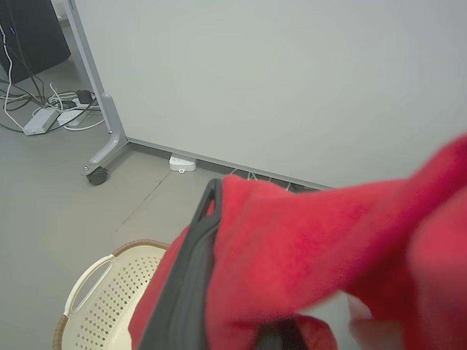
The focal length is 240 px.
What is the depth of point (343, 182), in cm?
64.4
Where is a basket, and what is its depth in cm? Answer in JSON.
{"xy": [92, 327], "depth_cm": 41.6}
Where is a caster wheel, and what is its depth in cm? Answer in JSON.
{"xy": [98, 176], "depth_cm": 78.2}
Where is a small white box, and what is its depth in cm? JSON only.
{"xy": [182, 164], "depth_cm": 82.9}
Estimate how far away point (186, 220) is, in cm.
68.7
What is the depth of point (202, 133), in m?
0.72
